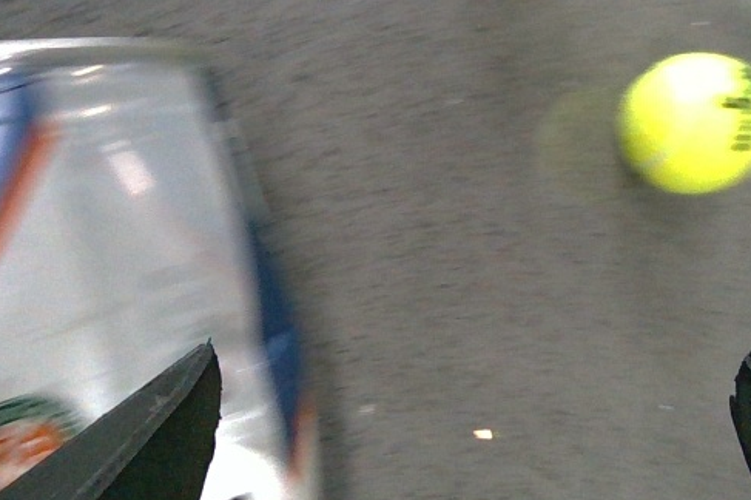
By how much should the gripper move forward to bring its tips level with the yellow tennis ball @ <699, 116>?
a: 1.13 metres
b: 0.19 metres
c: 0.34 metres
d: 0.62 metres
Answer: b: 0.19 metres
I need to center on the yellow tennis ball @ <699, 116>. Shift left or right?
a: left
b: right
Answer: b: right
